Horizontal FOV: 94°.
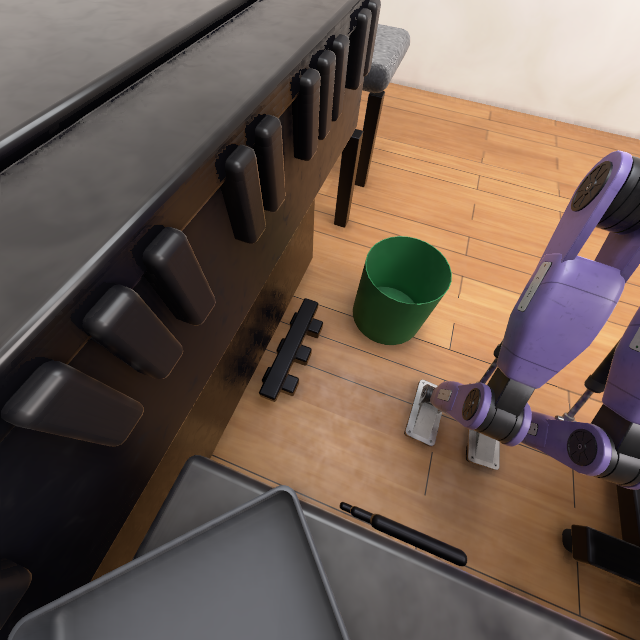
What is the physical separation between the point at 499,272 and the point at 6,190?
1.56 meters

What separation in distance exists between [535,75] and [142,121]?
2.67 m

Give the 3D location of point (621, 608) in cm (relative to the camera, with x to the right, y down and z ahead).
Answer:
(81.2, 77.7, 80.3)

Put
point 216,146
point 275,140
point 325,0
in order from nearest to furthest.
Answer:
point 216,146 < point 275,140 < point 325,0

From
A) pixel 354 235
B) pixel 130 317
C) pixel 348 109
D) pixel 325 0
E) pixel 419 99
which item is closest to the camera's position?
pixel 130 317

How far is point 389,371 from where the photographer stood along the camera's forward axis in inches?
43.44

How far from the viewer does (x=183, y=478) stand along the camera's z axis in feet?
0.76

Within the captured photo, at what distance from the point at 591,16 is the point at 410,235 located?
5.453 ft

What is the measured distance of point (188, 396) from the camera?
362 mm

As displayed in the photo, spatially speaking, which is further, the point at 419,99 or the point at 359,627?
the point at 419,99

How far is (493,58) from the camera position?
192.1 centimetres

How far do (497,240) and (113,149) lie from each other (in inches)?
64.10

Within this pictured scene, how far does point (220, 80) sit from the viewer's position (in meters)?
0.29

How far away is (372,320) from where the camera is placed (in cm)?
105.2

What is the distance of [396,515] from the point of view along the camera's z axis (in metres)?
0.88

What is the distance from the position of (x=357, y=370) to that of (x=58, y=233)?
99.2 centimetres

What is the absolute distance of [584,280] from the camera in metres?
0.46

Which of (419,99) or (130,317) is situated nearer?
(130,317)

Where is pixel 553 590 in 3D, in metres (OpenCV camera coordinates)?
(0.638, 0.739, 0.815)

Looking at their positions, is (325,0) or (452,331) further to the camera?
(452,331)

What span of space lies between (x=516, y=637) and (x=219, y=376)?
2.125ft

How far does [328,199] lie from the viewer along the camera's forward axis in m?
1.55

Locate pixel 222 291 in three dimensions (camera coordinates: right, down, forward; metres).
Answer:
(-0.116, -0.034, 0.355)
